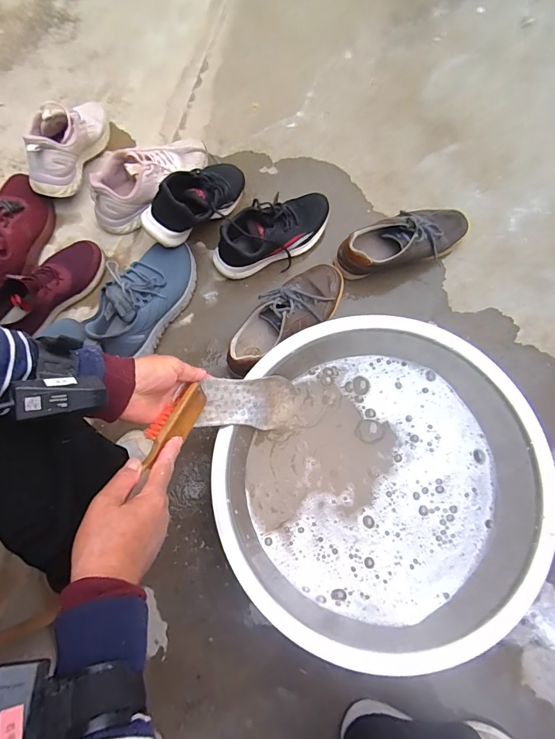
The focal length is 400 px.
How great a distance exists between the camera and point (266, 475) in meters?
0.618

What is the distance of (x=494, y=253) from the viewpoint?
2.606ft

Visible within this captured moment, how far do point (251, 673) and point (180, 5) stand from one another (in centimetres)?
141.5

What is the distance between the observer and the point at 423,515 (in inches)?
23.61

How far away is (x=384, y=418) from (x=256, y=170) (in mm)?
589

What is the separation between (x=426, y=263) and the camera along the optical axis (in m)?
0.768

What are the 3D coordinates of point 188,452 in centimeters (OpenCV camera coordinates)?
(-15.1, 14.1, 67.2)

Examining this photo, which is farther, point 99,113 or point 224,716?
point 99,113

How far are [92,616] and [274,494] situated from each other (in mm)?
351

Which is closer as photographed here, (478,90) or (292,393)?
(292,393)

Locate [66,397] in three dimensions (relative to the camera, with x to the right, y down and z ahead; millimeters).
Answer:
(-176, 23, 331)

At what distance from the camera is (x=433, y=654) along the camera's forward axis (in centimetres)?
47.6

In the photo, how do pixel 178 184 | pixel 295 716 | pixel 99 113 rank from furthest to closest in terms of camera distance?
pixel 99 113 → pixel 178 184 → pixel 295 716

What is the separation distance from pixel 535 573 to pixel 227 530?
399 mm

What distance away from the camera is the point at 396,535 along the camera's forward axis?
23.13 inches

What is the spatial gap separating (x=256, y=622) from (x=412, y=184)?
87.6 centimetres

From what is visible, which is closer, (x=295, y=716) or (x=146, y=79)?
(x=295, y=716)

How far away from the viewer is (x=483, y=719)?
0.566 metres

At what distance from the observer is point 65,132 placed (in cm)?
72.1

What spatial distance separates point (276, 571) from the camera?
57.4 cm

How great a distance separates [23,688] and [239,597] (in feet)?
1.326

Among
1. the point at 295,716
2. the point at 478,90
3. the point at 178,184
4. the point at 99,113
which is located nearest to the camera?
the point at 295,716

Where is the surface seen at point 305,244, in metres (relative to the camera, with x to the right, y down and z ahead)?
(0.054, -0.243, 0.771)
